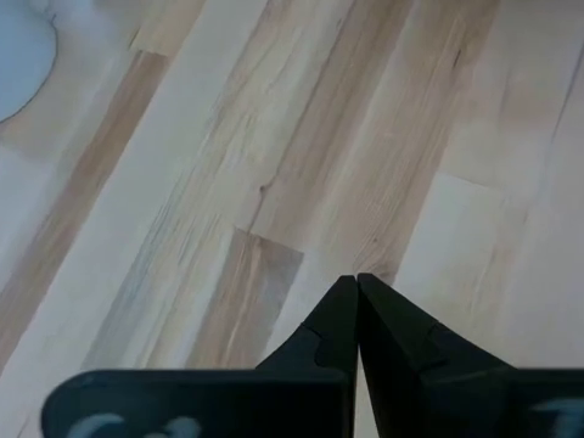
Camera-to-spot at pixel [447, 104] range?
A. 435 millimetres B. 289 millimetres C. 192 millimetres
C. 192 millimetres
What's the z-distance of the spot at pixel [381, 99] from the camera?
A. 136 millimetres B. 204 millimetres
B. 204 millimetres
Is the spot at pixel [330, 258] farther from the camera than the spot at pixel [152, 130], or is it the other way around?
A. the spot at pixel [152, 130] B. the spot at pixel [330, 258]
A. the spot at pixel [152, 130]
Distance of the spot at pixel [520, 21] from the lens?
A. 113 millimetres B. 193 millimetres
B. 193 millimetres
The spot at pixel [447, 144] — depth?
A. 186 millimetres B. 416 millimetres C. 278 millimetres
A. 186 millimetres
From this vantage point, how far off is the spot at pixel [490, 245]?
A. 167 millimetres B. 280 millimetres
A. 167 millimetres
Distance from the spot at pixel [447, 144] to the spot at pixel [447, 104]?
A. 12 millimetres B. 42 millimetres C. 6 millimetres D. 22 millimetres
D. 22 millimetres
